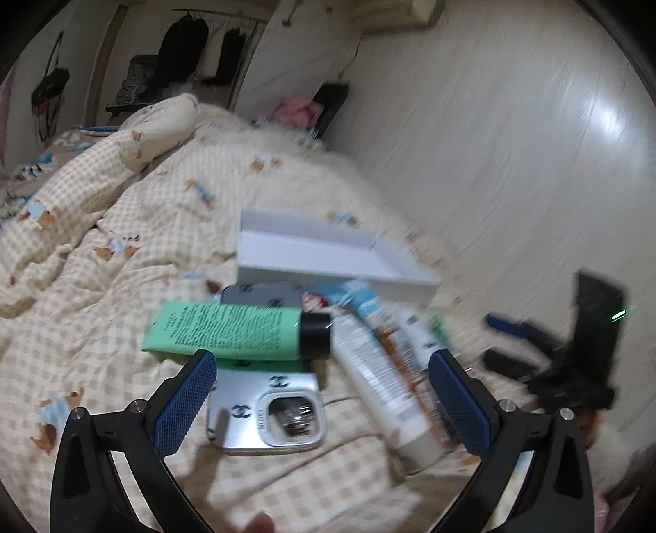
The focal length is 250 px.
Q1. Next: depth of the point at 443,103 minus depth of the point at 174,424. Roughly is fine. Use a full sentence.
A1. In this image, the point at 443,103 is behind the point at 174,424 by roughly 714 millimetres.

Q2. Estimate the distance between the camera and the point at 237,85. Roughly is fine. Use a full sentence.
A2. The point at 237,85 is at a depth of 1611 millimetres.

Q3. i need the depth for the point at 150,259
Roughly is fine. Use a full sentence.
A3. The distance between the lens and the point at 150,259 is 248 millimetres.

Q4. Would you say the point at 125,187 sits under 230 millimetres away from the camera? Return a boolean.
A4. False

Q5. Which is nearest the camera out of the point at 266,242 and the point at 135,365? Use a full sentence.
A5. Between the point at 266,242 and the point at 135,365, the one more in the foreground is the point at 135,365.

